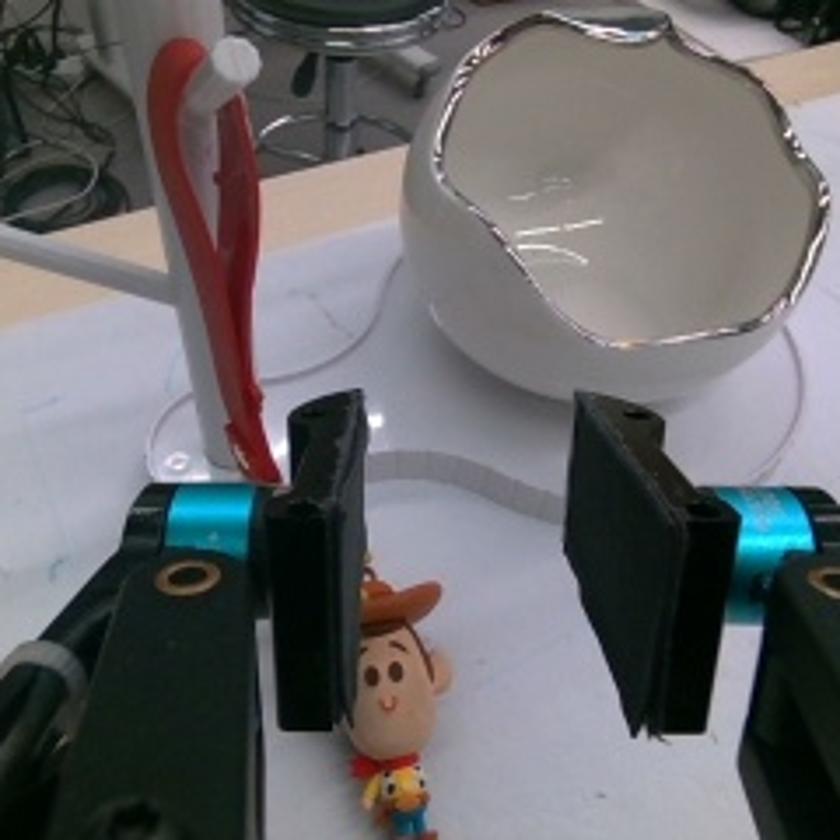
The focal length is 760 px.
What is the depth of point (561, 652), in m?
0.227
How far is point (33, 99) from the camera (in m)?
1.720
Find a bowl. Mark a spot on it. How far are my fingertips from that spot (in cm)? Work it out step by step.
Where the fingertips would meet: at (460, 470), depth ≈ 11.4 cm
Bowl: at (614, 190), depth ≈ 29.7 cm
Ahead = object depth - fingertip depth = 29.7 - 11.4 = 18.3 cm
Right of the fingertips ≈ 7.6 cm
Down from the fingertips ≈ -9.7 cm
Distance = √(ahead² + right² + down²) = √(18.3² + 7.6² + (-9.7)²) = 22.1 cm
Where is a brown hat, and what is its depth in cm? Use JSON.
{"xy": [386, 603], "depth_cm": 20.0}
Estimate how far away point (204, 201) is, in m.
0.154
